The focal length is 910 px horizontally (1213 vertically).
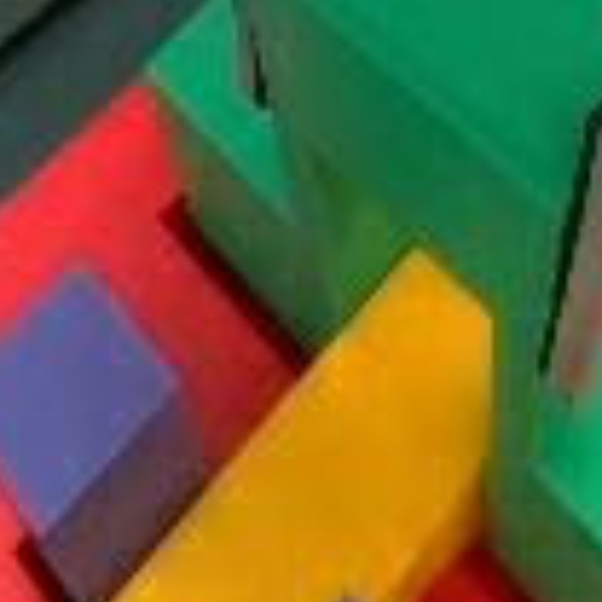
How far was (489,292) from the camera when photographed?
0.445 ft

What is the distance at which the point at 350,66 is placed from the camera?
0.436ft

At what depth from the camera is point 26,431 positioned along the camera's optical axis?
0.157 metres

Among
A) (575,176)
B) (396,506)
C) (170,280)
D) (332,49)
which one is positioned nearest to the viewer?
(575,176)

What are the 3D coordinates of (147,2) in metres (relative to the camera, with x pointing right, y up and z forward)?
(-0.057, 0.085, 0.355)

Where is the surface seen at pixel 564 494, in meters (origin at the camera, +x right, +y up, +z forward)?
(0.046, -0.026, 0.155)

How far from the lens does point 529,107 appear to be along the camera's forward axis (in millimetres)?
118

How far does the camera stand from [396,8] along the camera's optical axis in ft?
0.424

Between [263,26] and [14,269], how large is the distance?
0.116 metres

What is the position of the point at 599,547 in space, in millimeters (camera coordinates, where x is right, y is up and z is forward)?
(52, -32, 153)

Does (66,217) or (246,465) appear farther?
(66,217)

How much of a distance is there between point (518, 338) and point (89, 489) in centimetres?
7.3

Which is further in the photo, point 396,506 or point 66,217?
point 66,217

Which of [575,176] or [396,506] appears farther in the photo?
[396,506]

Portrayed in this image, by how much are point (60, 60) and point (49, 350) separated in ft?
0.656

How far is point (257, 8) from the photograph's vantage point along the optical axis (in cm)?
14.7

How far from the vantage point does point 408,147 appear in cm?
13.2

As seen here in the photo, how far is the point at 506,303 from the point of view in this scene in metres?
0.133

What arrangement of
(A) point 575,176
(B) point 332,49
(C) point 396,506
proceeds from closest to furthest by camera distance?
(A) point 575,176 < (B) point 332,49 < (C) point 396,506

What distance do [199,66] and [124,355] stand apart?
0.065m

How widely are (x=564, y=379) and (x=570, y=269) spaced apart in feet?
0.051

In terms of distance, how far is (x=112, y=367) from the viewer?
16.1 centimetres

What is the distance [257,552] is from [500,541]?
5.5 centimetres
